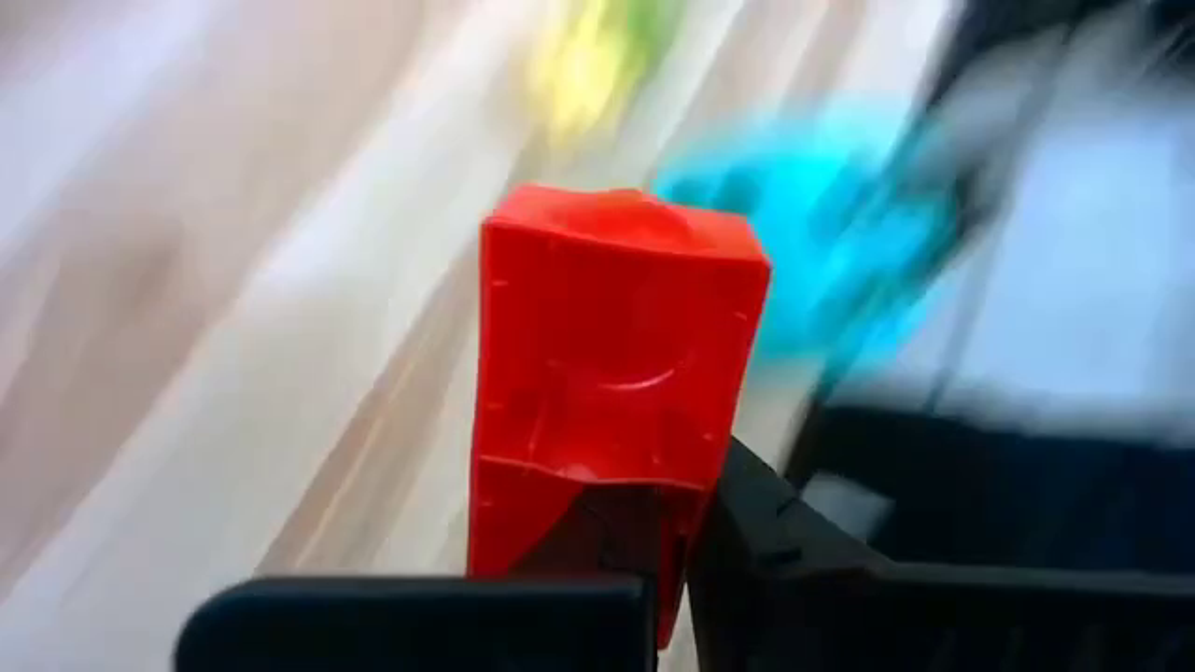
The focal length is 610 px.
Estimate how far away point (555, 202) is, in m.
0.080
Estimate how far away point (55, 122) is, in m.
0.140
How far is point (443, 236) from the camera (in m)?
0.196
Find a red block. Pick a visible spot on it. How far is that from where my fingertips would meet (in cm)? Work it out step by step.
Where the fingertips would meet: pixel (659, 447), depth ≈ 11.0 cm
Red block: pixel (613, 404), depth ≈ 7.8 cm
Ahead = object depth − fingertip depth = 7.8 − 11.0 = -3.2 cm
Right of the fingertips ≈ -0.9 cm
Down from the fingertips ≈ -1.1 cm
Straight-line distance = √(ahead² + right² + down²) = √((-3.2)² + (-0.9)² + (-1.1)²) = 3.5 cm
